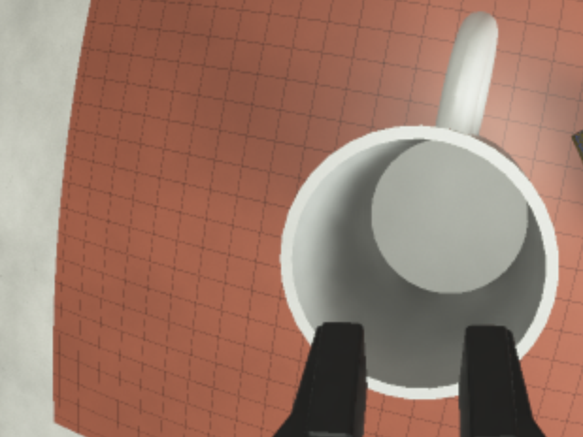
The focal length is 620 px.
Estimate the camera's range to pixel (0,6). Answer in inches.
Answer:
11.9 inches
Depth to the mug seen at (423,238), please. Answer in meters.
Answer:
0.238 meters
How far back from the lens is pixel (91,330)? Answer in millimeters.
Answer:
304 millimeters
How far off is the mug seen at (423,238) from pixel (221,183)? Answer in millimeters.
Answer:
90 millimeters
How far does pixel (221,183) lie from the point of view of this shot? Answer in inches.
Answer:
10.6 inches
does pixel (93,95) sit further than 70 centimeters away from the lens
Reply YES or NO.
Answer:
NO
